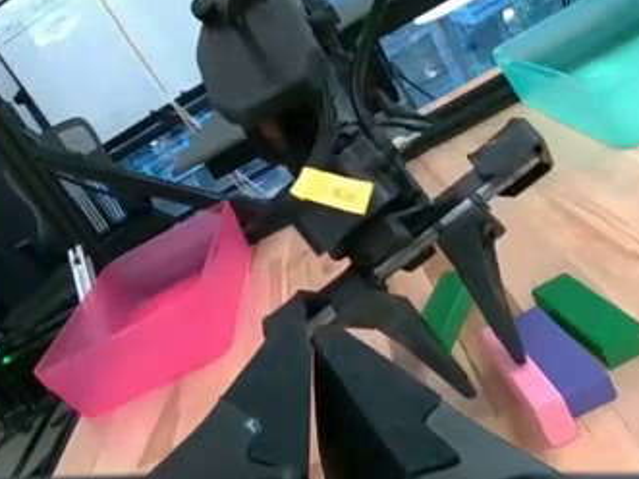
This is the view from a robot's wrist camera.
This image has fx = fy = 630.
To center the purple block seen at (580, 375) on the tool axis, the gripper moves 14.3 cm to the right and 11.2 cm down.
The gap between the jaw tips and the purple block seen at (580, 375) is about 24.6 cm.
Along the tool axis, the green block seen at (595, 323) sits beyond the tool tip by 19.6 cm.
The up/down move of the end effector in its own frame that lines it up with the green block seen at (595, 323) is 10.0 cm down.
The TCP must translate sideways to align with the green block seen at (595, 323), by 16.3 cm to the right.
